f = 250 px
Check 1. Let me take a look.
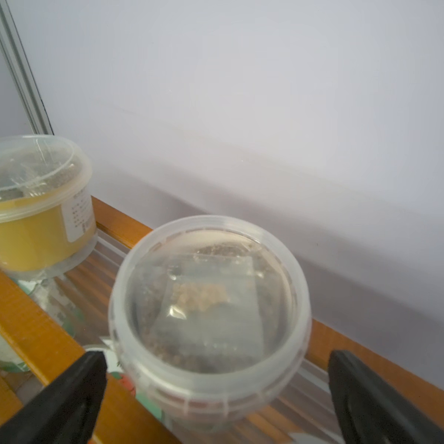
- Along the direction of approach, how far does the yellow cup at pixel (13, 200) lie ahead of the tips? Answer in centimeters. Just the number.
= 5.7
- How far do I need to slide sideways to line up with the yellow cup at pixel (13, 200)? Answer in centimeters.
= left 10.2
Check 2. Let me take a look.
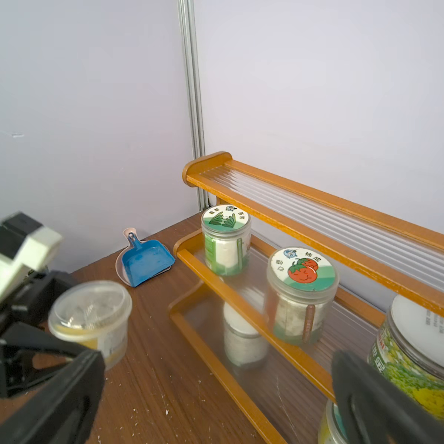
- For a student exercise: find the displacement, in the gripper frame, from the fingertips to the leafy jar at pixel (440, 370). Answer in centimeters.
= right 18.9, down 10.2, forward 7.0
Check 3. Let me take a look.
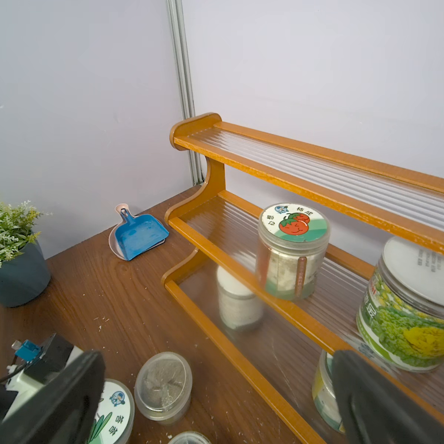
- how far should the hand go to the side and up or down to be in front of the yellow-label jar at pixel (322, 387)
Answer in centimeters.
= right 14.4, down 22.4
